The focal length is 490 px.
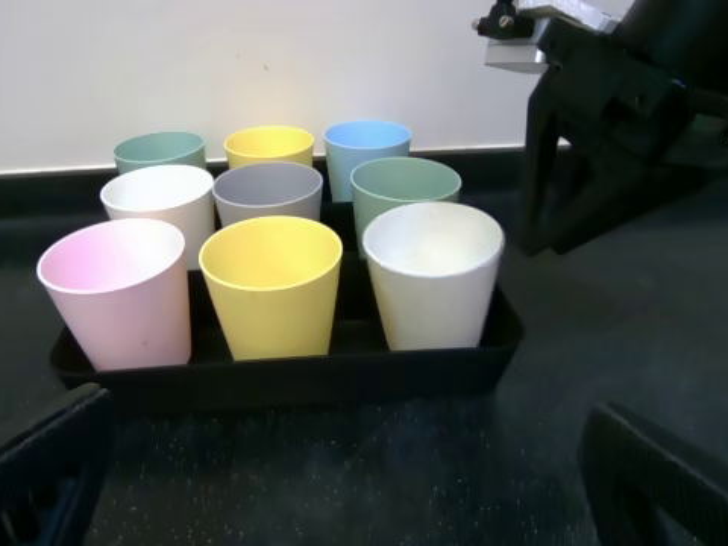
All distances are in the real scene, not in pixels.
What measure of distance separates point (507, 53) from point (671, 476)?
227 millimetres

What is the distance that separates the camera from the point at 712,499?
6.9 cm

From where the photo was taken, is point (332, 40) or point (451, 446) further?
point (332, 40)

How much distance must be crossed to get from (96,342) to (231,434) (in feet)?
0.29

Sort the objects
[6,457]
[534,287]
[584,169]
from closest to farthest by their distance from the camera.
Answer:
1. [6,457]
2. [584,169]
3. [534,287]

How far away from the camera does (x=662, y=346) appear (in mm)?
338

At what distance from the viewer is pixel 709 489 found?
70mm

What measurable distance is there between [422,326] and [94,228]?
0.20 metres

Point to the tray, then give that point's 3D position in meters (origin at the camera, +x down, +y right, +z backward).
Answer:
(287, 372), at (0.053, -0.042, -0.262)

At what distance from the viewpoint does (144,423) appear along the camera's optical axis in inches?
10.52

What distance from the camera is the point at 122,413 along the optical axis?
26.3cm

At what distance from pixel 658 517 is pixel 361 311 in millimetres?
264

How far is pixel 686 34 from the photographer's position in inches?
7.15

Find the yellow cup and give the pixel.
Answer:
(272, 281)

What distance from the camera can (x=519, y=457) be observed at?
26.1 cm

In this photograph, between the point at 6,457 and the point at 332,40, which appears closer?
the point at 6,457

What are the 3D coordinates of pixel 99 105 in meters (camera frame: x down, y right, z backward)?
(-0.159, -0.251, -0.445)

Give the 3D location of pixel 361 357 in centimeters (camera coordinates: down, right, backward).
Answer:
(4.5, -0.2, -26.3)

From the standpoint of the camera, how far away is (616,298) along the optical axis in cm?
38.3
